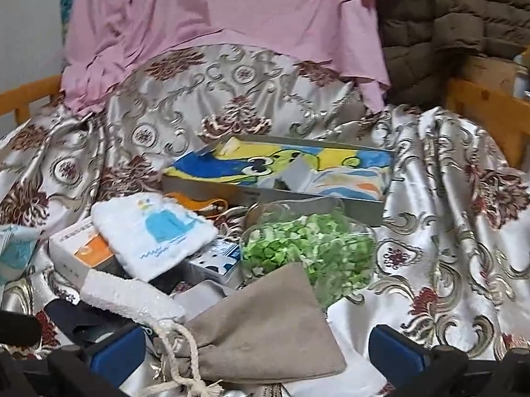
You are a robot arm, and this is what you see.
gripper opening for the blue whale - 53 mm
est. distance the brown quilted jacket near (465, 1) to the beige drawstring pouch near (268, 326) - 799 mm
the blue whale or the brown quilted jacket in front - the blue whale
